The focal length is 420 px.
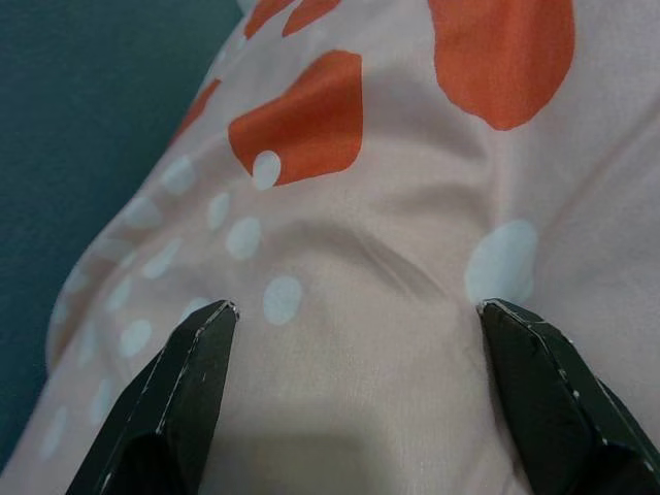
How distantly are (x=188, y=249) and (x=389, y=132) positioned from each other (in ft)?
0.249

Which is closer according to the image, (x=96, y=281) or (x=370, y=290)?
(x=370, y=290)

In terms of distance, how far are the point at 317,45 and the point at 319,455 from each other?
0.121 m

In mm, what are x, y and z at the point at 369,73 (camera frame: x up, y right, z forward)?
(47, 11, 113)

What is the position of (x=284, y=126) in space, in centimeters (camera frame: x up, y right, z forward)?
(3.7, -1.4, 12.9)

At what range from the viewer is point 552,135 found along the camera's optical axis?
105mm

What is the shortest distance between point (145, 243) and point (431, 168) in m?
0.107

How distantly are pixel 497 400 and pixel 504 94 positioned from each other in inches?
3.06

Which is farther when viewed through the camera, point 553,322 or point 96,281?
point 96,281

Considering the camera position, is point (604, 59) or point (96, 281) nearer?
point (604, 59)

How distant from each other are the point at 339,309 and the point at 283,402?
2.5 cm

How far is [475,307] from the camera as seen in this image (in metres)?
0.105

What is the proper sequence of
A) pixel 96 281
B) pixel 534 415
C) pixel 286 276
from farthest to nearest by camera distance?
pixel 96 281
pixel 286 276
pixel 534 415

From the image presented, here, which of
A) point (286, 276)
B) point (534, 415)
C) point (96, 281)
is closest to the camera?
point (534, 415)

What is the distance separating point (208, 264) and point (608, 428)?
0.347 feet

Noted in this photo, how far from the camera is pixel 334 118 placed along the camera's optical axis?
0.122 metres

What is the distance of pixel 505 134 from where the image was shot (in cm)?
10.8

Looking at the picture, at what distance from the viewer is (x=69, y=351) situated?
0.165 meters

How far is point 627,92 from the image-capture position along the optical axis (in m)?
0.094

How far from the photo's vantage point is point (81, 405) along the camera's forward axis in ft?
0.446

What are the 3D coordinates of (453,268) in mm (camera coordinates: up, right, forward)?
(-6, 31, 106)

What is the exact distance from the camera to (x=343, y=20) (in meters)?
0.137

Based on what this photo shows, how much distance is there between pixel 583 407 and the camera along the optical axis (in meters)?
0.069
